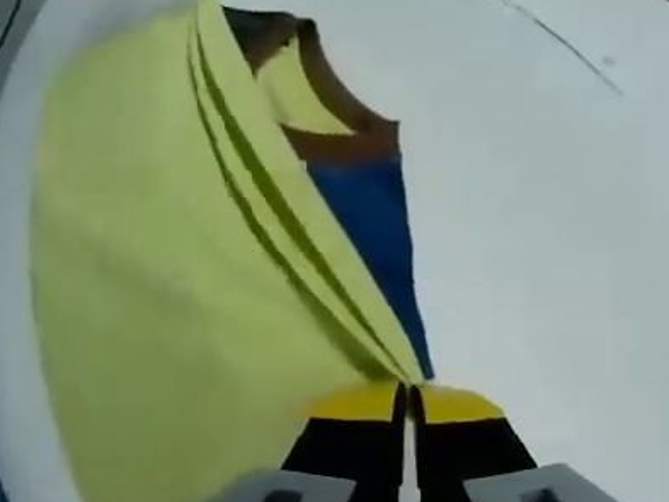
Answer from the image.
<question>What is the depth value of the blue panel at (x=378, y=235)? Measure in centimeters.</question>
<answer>16.6 cm</answer>
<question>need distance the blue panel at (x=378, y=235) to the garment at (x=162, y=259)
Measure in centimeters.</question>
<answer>10.5 cm</answer>
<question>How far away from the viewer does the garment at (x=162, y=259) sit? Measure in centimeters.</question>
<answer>16.2 cm</answer>
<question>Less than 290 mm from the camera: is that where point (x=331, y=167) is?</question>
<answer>Yes</answer>
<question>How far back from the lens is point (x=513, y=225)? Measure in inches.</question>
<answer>6.8 in</answer>
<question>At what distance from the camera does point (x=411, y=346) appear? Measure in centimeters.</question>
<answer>14.6 cm</answer>
